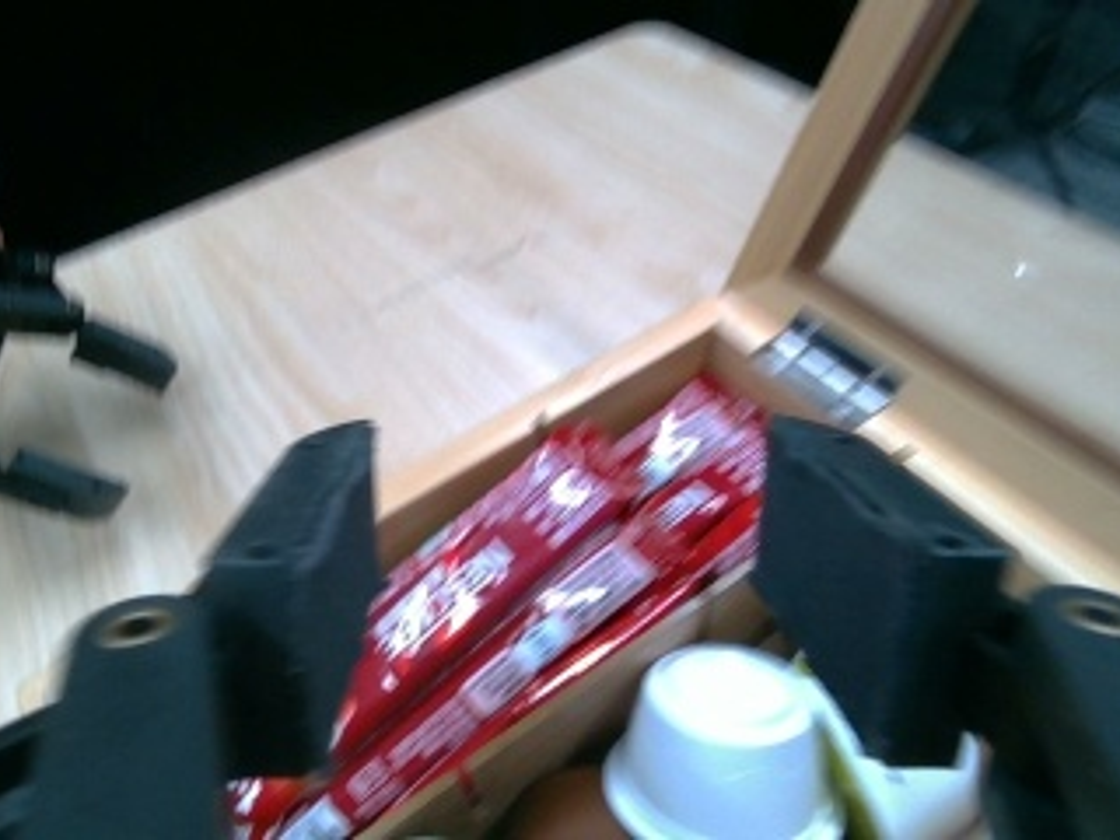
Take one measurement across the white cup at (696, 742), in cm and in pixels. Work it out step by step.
Real size ≈ 4.4 cm
Edges: (617, 742), (820, 742)
Apparent size = 820 - 617 = 203 px
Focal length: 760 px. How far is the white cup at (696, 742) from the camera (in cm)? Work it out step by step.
Distance = focal length * real size / apparent size = 760 * 4.4 / 203 = 16.5 cm
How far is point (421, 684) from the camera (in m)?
0.187
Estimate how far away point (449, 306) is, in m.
0.370
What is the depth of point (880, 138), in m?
0.209
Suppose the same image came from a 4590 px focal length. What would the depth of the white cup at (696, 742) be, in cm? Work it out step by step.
Distance = focal length * real size / apparent size = 4590 * 4.4 / 203 = 99.5 cm
